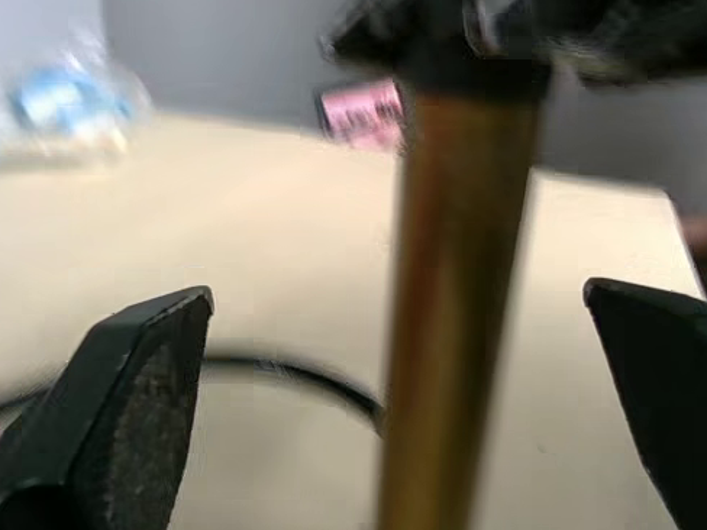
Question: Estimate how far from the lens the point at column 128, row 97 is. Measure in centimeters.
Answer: 66.5cm

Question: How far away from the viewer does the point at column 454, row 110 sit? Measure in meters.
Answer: 0.090m

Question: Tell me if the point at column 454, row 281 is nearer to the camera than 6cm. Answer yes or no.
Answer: no

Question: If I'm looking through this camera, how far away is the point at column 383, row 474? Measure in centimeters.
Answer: 15.3cm

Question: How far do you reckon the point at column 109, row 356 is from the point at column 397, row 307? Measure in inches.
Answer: 2.8in

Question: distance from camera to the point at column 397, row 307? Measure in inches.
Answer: 5.0in

